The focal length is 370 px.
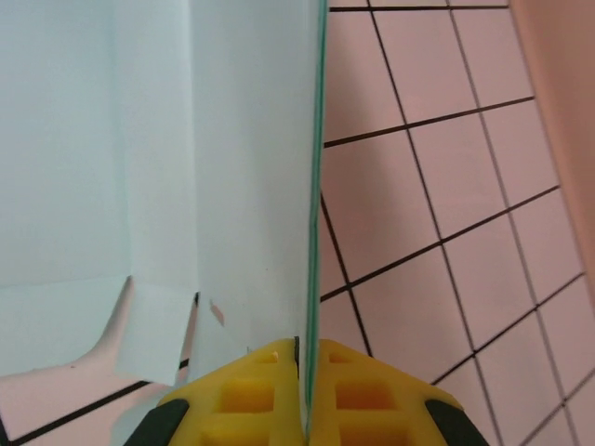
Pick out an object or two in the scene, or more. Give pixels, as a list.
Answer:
- box (251,167)

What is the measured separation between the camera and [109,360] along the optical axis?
0.186 m

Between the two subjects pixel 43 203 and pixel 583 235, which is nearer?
pixel 43 203

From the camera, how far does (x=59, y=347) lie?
177mm

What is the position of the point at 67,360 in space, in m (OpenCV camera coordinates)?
(-0.112, 0.066, 0.178)

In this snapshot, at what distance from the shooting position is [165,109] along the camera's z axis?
0.632 ft

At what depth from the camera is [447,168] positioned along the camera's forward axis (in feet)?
1.041

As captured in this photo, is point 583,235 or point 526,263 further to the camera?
point 583,235

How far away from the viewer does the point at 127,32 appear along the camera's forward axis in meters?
0.193

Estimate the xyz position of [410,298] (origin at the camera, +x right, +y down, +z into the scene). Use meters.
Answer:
(0.087, 0.055, 0.283)

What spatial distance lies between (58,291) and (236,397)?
153 millimetres

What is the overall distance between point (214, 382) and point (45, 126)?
0.179 meters

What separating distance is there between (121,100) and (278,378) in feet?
0.583

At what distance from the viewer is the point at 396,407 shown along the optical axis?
60 millimetres

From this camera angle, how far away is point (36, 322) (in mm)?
174

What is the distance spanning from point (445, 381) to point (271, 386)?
27.0 centimetres

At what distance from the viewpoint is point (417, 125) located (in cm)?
30.6
